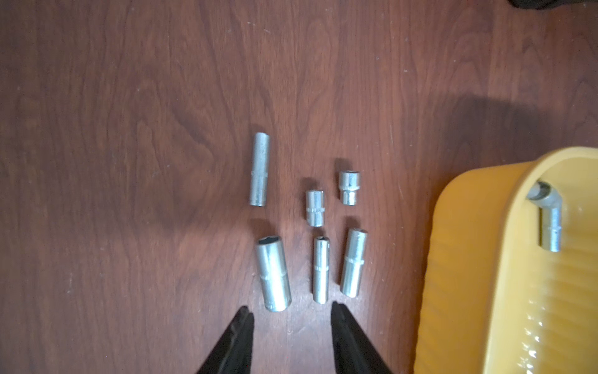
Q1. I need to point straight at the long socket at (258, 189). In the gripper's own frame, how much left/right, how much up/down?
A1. 26 millimetres to the left; 22 millimetres up.

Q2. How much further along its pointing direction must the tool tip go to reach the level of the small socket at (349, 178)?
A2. 79 millimetres.

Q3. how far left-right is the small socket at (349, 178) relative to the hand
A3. 40 millimetres to the right.

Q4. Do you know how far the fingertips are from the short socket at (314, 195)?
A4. 75 millimetres.

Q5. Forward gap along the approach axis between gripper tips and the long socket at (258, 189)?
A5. 69 millimetres.

